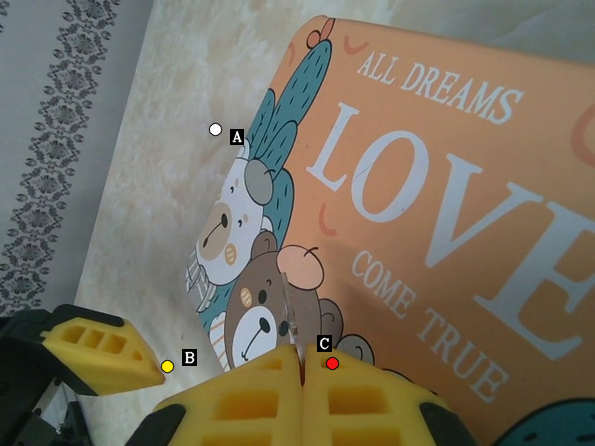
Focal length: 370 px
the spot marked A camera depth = 13.3 inches
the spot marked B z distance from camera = 12.7 inches
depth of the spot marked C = 3.2 inches
